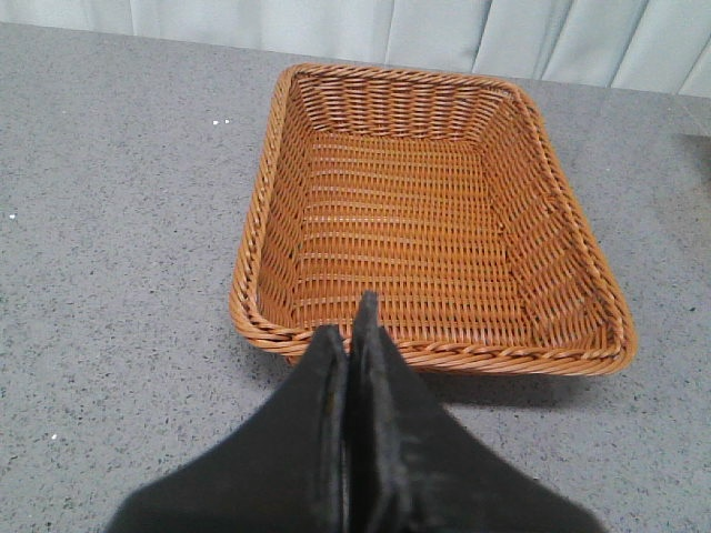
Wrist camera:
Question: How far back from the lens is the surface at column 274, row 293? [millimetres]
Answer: 358 mm

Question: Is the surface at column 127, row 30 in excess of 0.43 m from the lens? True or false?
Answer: True

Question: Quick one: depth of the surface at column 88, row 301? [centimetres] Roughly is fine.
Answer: 38 cm

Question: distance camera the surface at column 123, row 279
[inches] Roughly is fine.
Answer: 16 in

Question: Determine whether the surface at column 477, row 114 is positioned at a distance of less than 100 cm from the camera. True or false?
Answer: True

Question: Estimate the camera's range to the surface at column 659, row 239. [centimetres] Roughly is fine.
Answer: 50 cm

